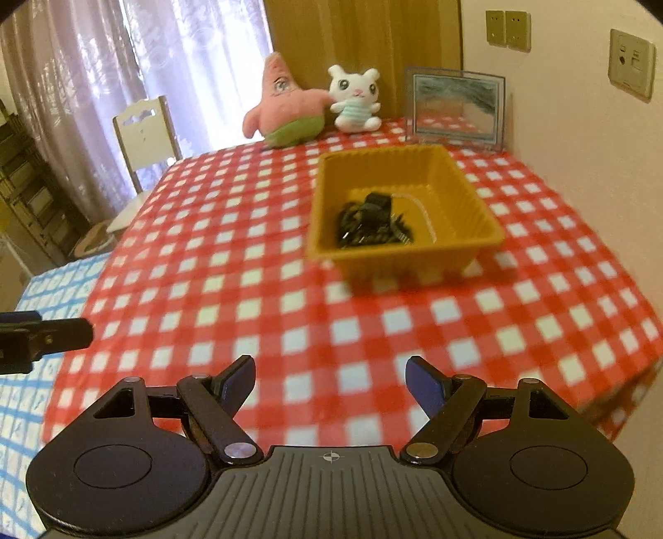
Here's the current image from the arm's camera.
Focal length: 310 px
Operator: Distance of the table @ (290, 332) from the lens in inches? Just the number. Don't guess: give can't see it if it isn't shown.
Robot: 12.8
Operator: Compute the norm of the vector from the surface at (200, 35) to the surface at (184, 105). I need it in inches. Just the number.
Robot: 16.3
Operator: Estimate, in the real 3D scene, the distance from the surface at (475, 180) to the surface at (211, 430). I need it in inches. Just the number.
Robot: 22.2
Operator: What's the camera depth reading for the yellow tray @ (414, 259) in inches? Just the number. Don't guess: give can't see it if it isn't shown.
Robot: 13.0
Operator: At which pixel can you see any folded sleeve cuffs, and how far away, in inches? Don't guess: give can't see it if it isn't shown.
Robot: can't see it
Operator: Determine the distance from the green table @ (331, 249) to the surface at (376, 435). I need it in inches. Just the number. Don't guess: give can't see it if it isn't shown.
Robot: can't see it
